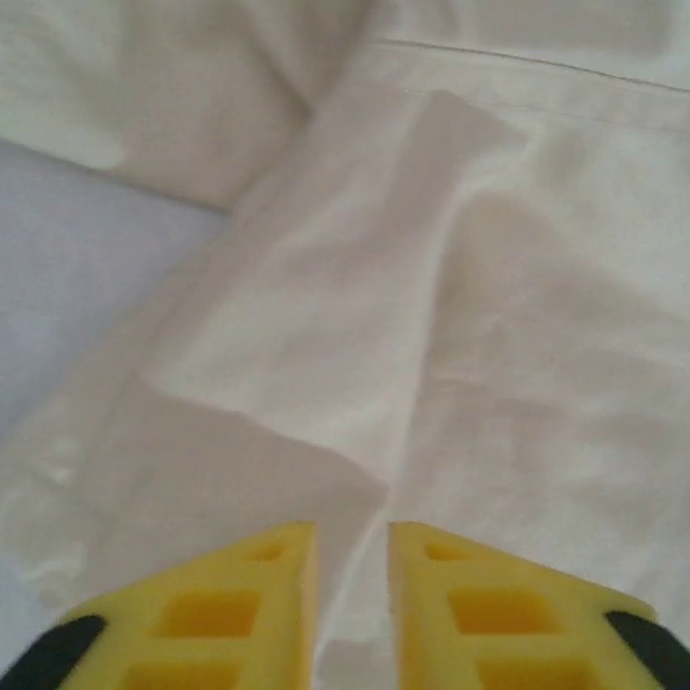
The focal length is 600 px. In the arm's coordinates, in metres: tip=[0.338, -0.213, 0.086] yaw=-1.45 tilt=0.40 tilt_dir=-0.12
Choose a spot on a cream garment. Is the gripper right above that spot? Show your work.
Cream garment: at (169, 76)
Where the gripper would land: (327, 450)
Gap right in the picture ≈ -0.039 m
Gap up in the picture ≈ 0.094 m
Picture right, in the arm's axes = (cos(yaw), sin(yaw)) = (cos(-1.45), sin(-1.45)) = (0.121, -0.993)
Picture up, in the arm's axes = (-sin(yaw), cos(yaw)) = (0.993, 0.121)
Move = gap right × picture right + gap up × picture up = -0.039 × (0.121, -0.993) + 0.094 × (0.993, 0.121) = (0.089, 0.050) m
New position = tip + move = (0.338, -0.213) + (0.089, 0.050) = (0.427, -0.163) m
Distance to move = √(0.089² + 0.050²) = 0.102 m
Lined up (within 0.02 m)? 0.102 ≥ 0.02, so no
